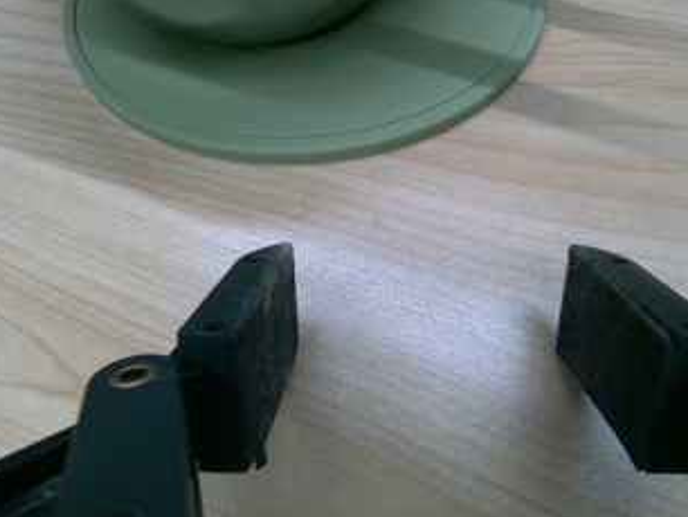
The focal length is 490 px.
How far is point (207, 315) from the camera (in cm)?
6.7
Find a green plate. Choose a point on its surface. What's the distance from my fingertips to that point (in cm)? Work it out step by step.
Where the fingertips would meet: at (429, 293), depth ≈ 11.2 cm
Green plate: at (340, 95), depth ≈ 13.8 cm
Forward = object depth - fingertip depth = 13.8 - 11.2 = 2.6 cm
Right of the fingertips ≈ -2.3 cm
Down from the fingertips ≈ -5.4 cm
Straight-line distance = √(forward² + right² + down²) = √(2.6² + (-2.3)² + (-5.4)²) = 6.4 cm
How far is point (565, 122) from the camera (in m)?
0.14
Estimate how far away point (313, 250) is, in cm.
11.8
